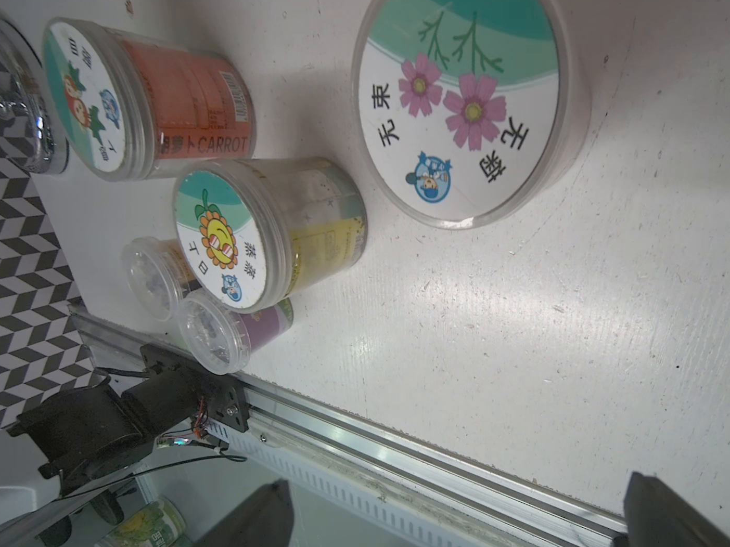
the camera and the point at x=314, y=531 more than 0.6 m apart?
no

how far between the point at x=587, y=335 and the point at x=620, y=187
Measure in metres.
approx. 0.082 m

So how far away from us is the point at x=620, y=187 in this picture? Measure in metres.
approx. 0.159 m

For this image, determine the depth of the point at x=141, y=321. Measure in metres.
approx. 0.521 m

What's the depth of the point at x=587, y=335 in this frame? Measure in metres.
approx. 0.187 m

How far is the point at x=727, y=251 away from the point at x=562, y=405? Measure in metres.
approx. 0.125 m

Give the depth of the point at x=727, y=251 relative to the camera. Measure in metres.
approx. 0.137 m

